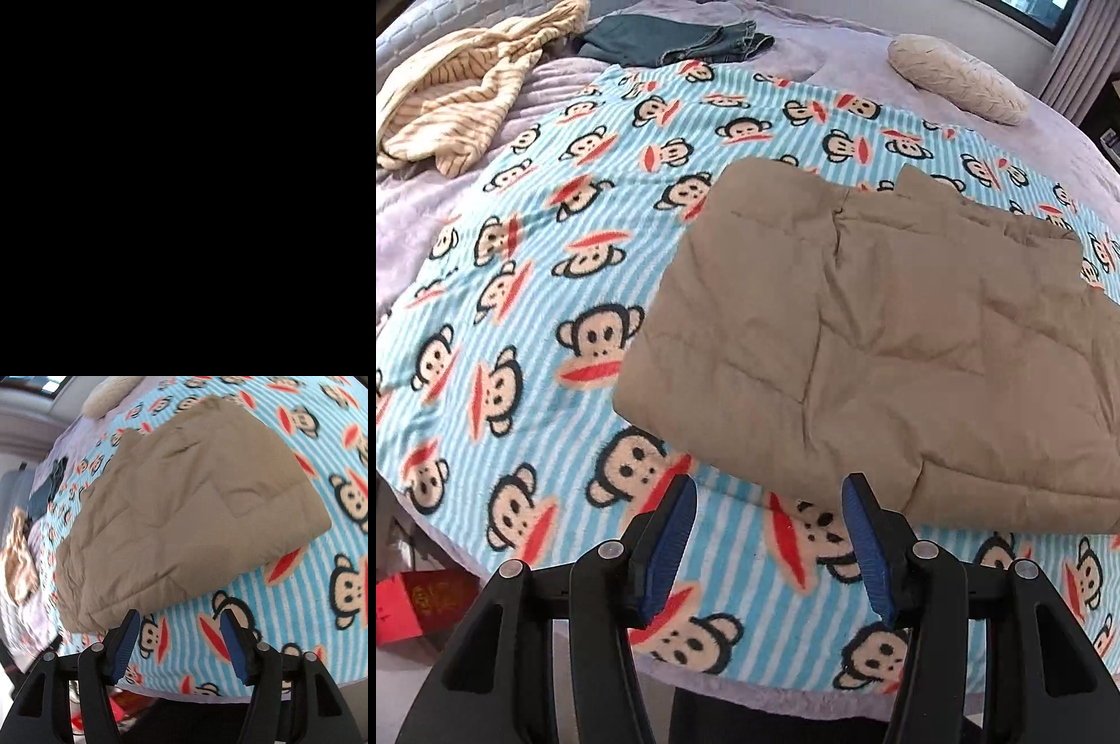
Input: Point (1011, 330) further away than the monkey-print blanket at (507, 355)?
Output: nope
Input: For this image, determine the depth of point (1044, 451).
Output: I'd say 16.4 centimetres.
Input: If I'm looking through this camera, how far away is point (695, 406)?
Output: Approximately 18.5 centimetres.
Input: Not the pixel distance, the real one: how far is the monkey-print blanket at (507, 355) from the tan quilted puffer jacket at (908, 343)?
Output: About 31.5 centimetres, straight-line.
